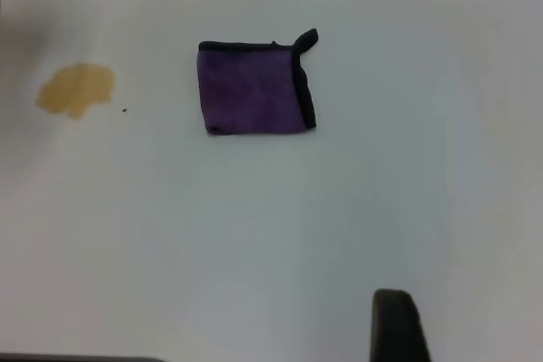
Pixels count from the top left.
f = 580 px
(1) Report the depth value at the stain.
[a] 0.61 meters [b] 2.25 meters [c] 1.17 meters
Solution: a
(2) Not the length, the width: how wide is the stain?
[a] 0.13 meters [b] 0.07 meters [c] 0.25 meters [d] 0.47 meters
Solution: b
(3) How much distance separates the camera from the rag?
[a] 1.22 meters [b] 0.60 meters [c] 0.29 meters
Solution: b
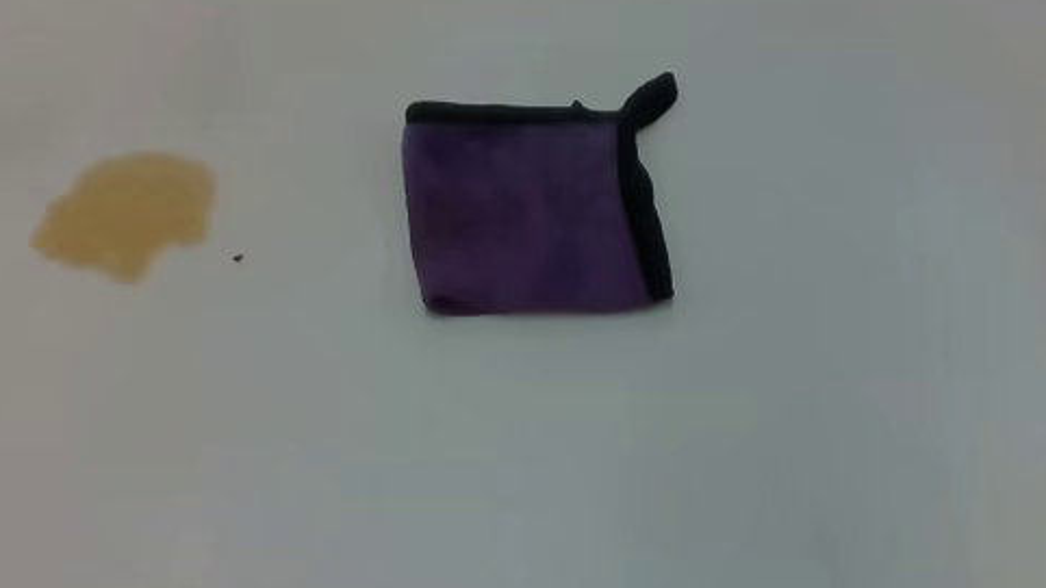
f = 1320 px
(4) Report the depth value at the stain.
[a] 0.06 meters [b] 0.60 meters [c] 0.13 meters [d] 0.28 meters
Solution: b
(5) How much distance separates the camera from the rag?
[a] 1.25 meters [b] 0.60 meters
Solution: b
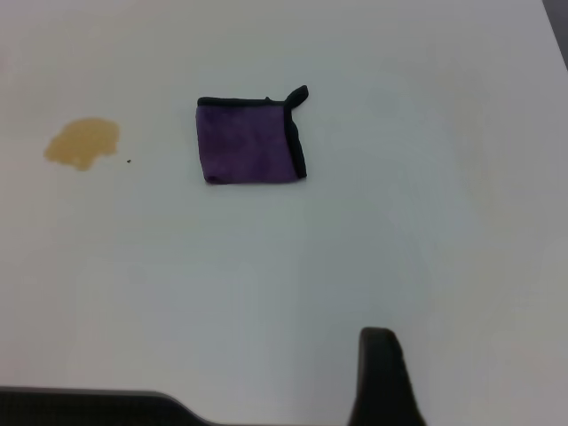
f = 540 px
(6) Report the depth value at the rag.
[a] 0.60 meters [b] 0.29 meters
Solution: a
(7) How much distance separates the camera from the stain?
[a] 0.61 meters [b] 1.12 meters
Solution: a
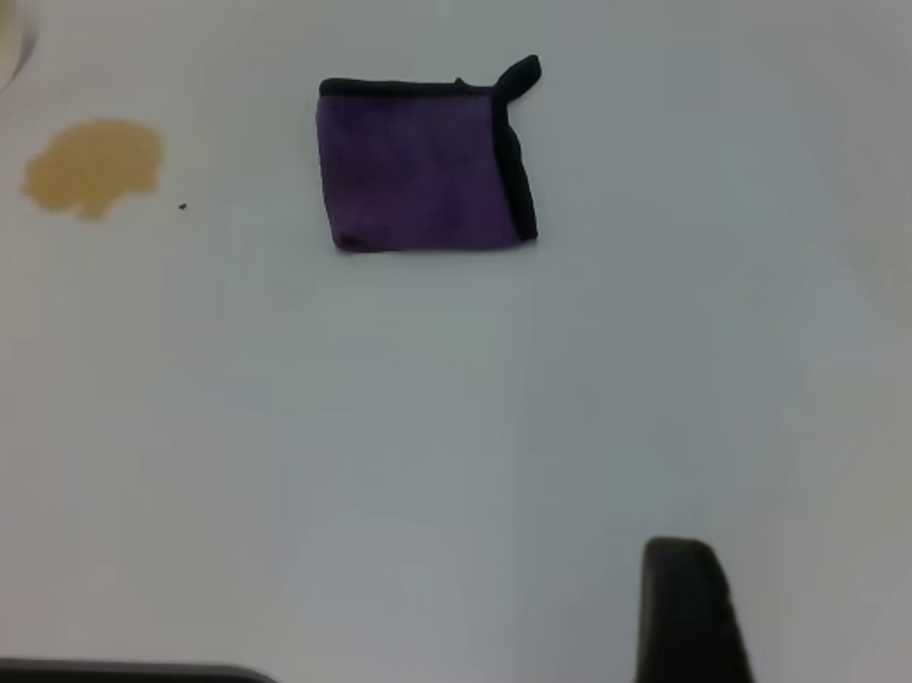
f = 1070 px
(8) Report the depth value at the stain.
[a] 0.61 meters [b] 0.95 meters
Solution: a
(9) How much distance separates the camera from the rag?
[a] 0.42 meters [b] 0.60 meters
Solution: b
